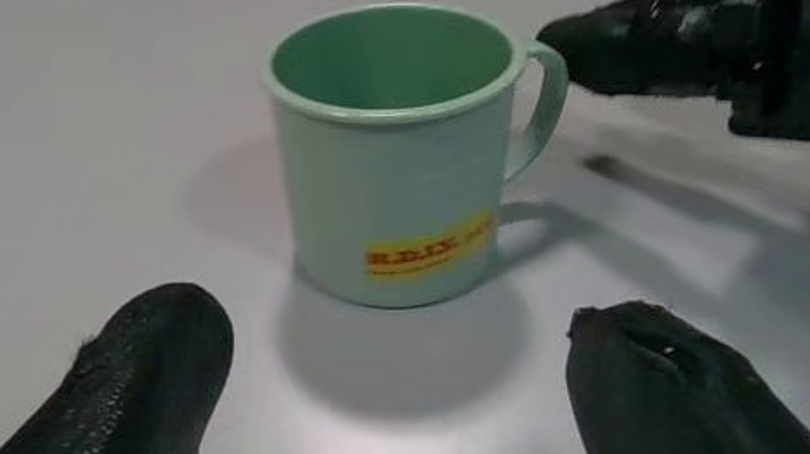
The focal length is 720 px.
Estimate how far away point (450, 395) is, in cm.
24.4
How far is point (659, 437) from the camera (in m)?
0.077
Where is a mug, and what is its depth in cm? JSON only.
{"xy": [392, 160], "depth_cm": 22.8}
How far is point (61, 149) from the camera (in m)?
0.379
